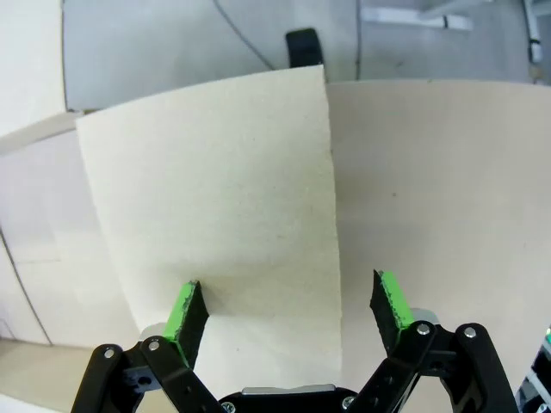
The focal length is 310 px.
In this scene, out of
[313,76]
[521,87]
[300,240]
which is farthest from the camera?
[521,87]

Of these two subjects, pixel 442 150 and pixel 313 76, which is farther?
pixel 442 150

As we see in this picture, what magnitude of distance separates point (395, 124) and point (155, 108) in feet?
0.63

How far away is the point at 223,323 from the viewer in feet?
0.50

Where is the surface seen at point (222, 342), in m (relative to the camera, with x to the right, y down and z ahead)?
(-0.028, 0.069, 0.157)

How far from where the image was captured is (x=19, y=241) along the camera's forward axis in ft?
0.86

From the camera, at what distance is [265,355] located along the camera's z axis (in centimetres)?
15.8

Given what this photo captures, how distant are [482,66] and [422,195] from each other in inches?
47.10

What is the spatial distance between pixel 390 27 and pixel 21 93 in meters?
1.19

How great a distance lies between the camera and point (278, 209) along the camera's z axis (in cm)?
12.9

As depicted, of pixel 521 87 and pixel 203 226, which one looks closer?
pixel 203 226

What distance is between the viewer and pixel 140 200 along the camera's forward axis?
133 millimetres

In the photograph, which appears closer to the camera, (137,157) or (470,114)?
(137,157)

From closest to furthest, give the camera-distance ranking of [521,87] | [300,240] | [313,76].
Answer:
1. [313,76]
2. [300,240]
3. [521,87]

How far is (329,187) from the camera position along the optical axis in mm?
124

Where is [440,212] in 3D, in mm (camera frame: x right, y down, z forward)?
(153, -2, 263)

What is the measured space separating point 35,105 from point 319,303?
178 millimetres

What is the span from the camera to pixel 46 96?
0.396 feet

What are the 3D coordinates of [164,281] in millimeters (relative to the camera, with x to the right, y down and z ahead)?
(-55, 34, 147)

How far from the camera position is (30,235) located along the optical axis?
26.0 centimetres

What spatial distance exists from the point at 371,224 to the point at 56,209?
0.30m

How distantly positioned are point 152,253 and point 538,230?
390 mm

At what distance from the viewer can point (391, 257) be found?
0.913 ft
